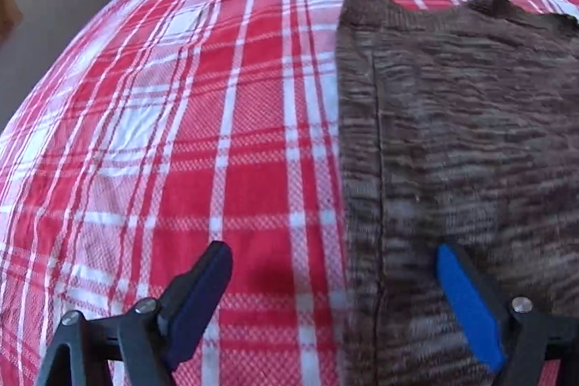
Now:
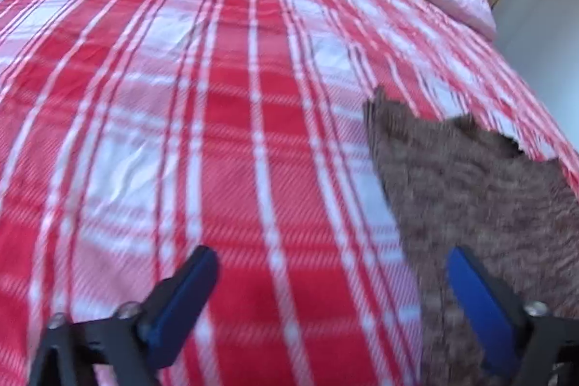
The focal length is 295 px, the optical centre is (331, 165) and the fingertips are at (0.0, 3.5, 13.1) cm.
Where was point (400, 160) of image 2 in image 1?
[364, 47]
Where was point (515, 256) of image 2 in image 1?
[561, 138]
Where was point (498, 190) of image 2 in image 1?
[537, 64]
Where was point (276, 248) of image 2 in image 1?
[225, 152]
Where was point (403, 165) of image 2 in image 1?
[368, 50]
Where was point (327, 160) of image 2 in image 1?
[295, 71]
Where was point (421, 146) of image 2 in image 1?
[401, 30]
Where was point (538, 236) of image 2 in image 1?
out of view
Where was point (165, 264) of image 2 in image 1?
[143, 178]
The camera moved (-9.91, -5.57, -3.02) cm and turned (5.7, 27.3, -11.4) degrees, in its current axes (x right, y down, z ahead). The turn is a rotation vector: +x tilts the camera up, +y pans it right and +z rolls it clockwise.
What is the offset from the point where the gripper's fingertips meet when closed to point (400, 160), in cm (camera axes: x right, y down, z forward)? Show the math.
Same point in image 1: (364, 47)
Lens distortion: small
Corrected for the turn = (364, 47) rotated by (-5.7, -27.3, 11.4) degrees = (242, 70)
Parallax in x = 242 − 400 = -158 px
Pixels from centre = 242 − 331 = -89 px
Depth = (focal length × move right − pixels from centre × move ahead) / parallax = (295 × (-9.91) − (-89) × (-3.02)) / (-158) = (-2923.45 − 268.78) / (-158) = -3192.23 / (-158) = 20.2 cm
Right of the camera = (x − centre x) × depth / focal length = (400 − 331) × 20.2 / 295 = 4.7 cm
Down from the camera = (y − centre y) × depth / focal length = (160 − 165) × 20.2 / 295 = -0.3 cm
From the fingertips = (right, down, depth) − fingertips = (4.7, -0.3, 20.2) − (0.0, 3.5, 13.1) = (4.7, -3.8, 7.1) cm
Would closing now pinch that exact spot? no
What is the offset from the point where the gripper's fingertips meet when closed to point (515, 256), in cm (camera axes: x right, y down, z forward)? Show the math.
Same point in image 1: (561, 138)
Lens distortion: significant, but it mostly cancels in the depth
Corrected for the turn = (561, 138) rotated by (-5.7, -27.3, 11.4) degrees = (385, 195)
Parallax in x = 385 − 515 = -130 px
Pixels from centre = 385 − 331 = 54 px
Depth = (focal length × move right − pixels from centre × move ahead) / parallax = (295 × (-9.91) − 54 × (-3.02)) / (-130) = (-2923.45 − (-163.08)) / (-130) = -2760.37 / (-130) = 21.2 cm
Right of the camera ≈ 16.0 cm
Down from the camera ≈ 7.9 cm
From the fingertips = (right, down, depth) − fingertips = (16.0, 7.9, 21.2) − (0.0, 3.5, 13.1) = (16.0, 4.4, 8.1) cm
Would closing now pinch that exact spot? no
